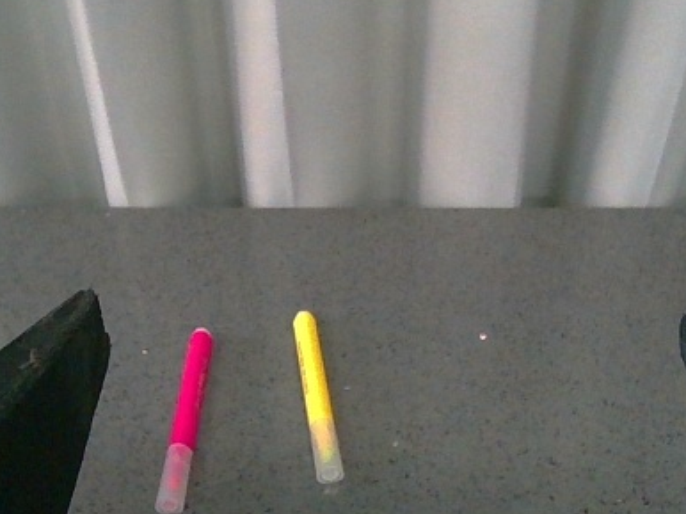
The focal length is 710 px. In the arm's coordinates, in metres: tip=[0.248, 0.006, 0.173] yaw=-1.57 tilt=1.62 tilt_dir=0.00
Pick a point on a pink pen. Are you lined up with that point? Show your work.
Pink pen: pixel (182, 417)
Spot straight below the gripper: below the image
Offset right in the image ≈ -0.106 m
Offset up in the image ≈ 0.232 m
Image right, in the arm's axes = (cos(yaw), sin(yaw)) = (cos(-1.57), sin(-1.57)) = (0.001, -1.000)
Image up, in the arm's axes = (-sin(yaw), cos(yaw)) = (1.000, 0.001)
Move = offset right · image right + offset up · image up = -0.106 · (0.001, -1.000) + 0.232 · (1.000, 0.001) = (0.232, 0.106) m
Target = tip + move = (0.248, 0.006) + (0.232, 0.106) = (0.480, 0.112) m
Length of the move = √(0.232² + 0.106²) = 0.255 m
Lined up (within 0.02 m)? 0.255 ≥ 0.02, so no
